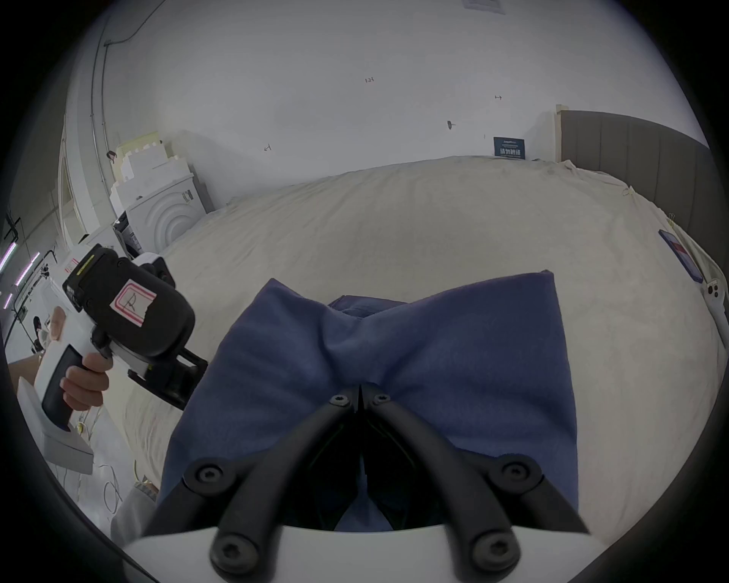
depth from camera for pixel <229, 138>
938 millimetres
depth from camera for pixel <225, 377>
111 millimetres
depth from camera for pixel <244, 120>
862 millimetres
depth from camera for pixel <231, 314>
216 millimetres
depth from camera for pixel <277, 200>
687 millimetres
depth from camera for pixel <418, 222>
294 millimetres
